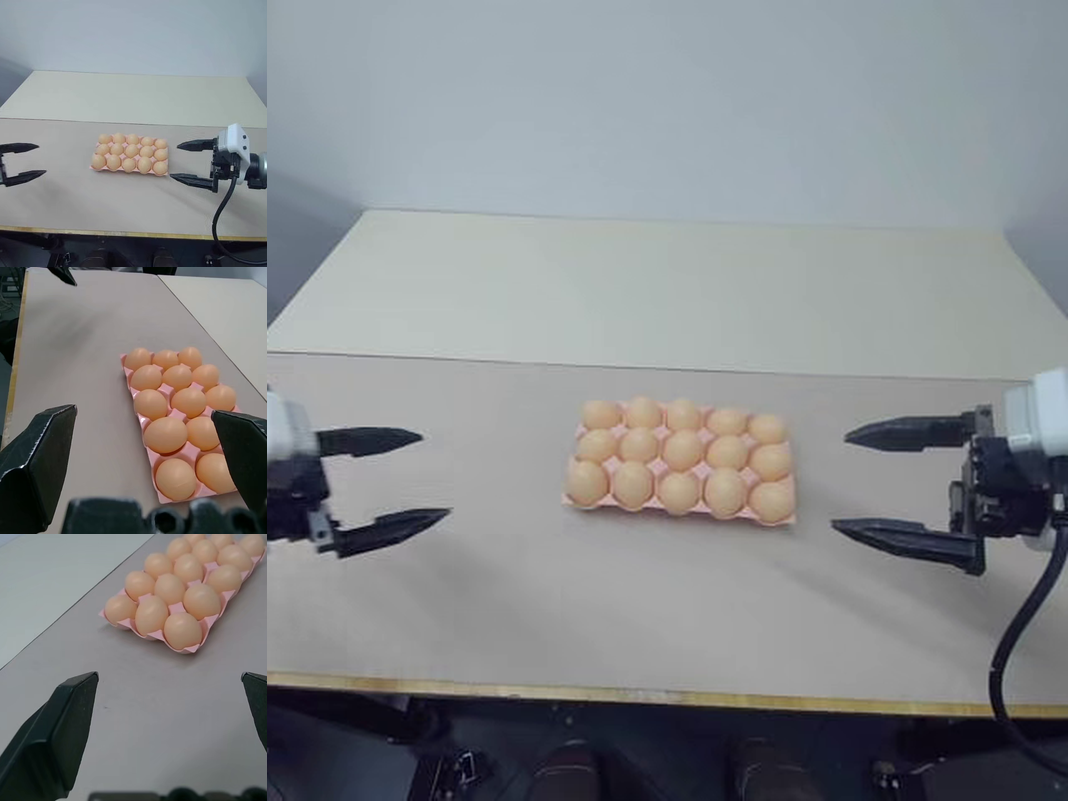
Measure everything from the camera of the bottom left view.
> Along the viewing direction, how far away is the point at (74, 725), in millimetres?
73 mm
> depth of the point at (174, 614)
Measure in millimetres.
228 mm
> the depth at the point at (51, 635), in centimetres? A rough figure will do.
31 cm
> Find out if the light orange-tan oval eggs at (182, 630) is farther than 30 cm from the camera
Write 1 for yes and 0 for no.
0
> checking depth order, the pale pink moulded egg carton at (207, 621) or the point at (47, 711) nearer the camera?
the point at (47, 711)
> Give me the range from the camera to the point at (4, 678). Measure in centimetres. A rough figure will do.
27 cm
